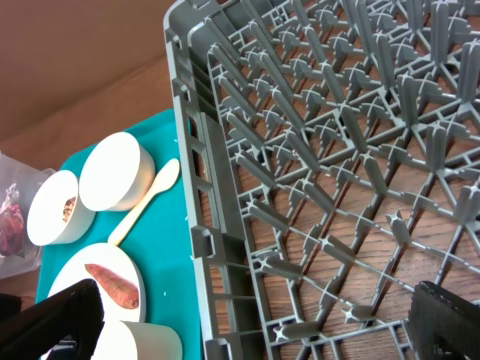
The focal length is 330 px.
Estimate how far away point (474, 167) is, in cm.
28.0
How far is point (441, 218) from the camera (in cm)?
29.3
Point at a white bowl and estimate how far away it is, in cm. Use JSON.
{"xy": [119, 169], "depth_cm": 45.8}
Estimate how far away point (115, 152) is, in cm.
47.3
